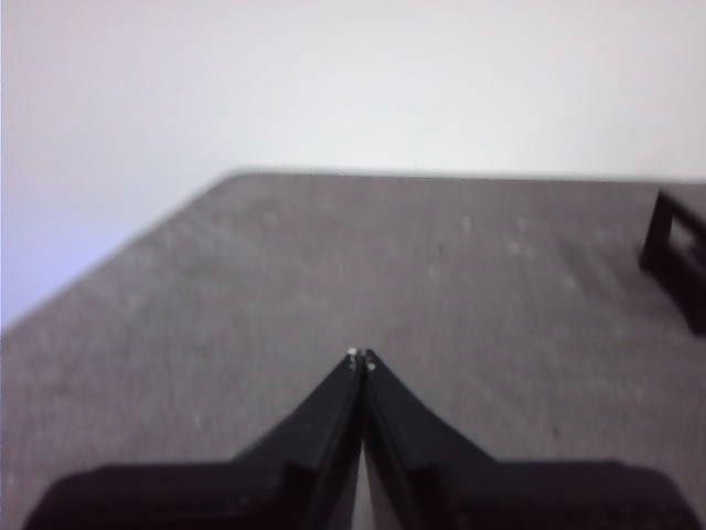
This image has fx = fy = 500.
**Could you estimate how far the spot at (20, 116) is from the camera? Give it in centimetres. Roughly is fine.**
79 cm.

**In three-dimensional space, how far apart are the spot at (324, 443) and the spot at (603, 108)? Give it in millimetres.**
About 750 mm.

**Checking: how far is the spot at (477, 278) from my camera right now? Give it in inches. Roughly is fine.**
I'd say 18 in.

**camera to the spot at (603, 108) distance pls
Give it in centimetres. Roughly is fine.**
70 cm from the camera.

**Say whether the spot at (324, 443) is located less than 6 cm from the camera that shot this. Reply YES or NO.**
NO.

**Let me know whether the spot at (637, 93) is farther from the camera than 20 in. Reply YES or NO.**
YES.

